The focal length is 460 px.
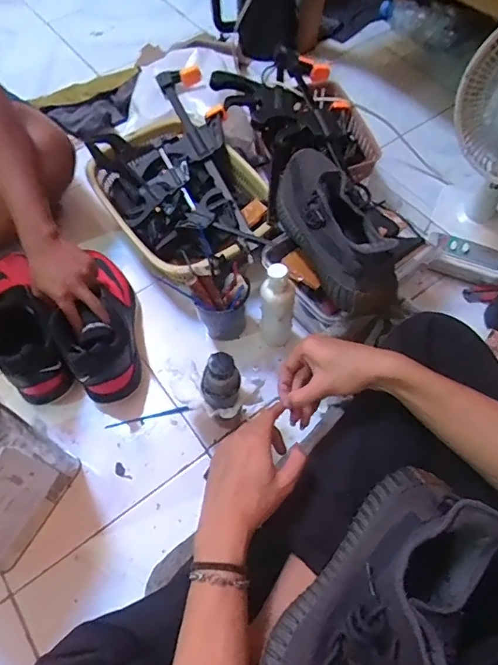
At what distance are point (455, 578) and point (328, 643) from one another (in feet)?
0.419

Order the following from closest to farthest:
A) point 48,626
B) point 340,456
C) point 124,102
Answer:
point 340,456, point 48,626, point 124,102

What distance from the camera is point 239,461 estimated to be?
461 millimetres

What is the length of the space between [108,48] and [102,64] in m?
0.060

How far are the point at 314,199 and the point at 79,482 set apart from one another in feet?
1.718

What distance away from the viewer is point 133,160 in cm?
82.6

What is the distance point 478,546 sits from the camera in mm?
401

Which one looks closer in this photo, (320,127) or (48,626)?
(48,626)

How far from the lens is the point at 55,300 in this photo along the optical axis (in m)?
0.670

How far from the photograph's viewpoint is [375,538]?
0.429 metres

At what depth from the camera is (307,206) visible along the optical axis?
2.222 ft

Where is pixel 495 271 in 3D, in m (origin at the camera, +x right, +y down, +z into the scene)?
(0.400, -0.099, 0.752)

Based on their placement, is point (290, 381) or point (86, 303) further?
point (86, 303)

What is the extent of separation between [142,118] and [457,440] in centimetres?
80.9

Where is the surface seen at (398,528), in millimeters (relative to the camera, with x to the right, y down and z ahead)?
(135, 177, 420)

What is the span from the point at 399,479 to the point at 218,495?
0.585ft

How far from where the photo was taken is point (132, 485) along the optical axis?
64.4 centimetres

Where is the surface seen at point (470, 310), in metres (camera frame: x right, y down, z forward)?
(0.377, -0.037, 0.790)

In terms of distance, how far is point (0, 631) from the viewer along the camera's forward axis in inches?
22.20

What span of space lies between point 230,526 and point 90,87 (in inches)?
38.70

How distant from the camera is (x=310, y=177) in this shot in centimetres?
71.5

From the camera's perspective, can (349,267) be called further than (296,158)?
No

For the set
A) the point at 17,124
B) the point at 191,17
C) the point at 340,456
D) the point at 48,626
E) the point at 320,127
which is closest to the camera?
the point at 340,456
